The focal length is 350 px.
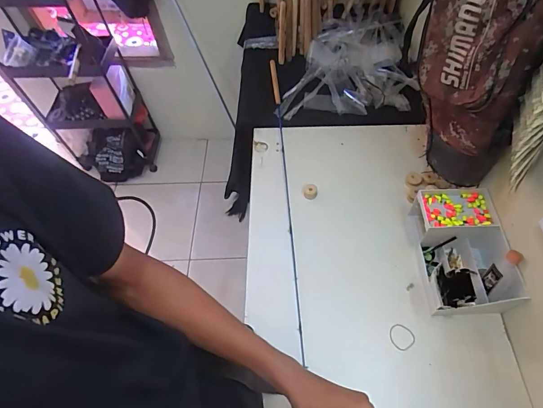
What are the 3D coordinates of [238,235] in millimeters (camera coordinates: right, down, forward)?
(-133, 133, 1563)

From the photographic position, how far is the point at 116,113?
148.8 centimetres

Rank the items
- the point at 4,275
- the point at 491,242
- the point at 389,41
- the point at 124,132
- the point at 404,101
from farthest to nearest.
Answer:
the point at 124,132, the point at 389,41, the point at 404,101, the point at 491,242, the point at 4,275

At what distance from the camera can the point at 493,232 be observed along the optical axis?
2.093 ft

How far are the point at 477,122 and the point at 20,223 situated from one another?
61.8 cm

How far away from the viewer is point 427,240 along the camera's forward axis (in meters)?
0.678

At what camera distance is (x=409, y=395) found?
23.14 inches

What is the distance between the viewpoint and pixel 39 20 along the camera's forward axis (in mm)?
1321

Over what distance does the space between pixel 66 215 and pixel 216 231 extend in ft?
4.200

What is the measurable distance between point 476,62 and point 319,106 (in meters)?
0.492

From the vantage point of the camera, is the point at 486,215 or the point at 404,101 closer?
the point at 486,215

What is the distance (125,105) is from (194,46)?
374mm

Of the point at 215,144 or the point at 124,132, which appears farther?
the point at 215,144

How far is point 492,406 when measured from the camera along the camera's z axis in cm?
56.4

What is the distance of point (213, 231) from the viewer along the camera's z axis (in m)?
1.579

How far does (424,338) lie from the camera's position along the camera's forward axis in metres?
0.627

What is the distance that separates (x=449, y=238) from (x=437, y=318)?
157mm

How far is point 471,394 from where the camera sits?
577 mm

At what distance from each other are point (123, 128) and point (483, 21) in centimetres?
143.6

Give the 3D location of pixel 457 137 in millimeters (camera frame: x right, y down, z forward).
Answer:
(345, -124, 600)

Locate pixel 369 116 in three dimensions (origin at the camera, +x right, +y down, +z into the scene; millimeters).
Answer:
(274, -243, 920)

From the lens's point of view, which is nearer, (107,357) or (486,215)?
(107,357)

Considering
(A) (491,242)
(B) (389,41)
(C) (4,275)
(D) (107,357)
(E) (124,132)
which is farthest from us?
(E) (124,132)
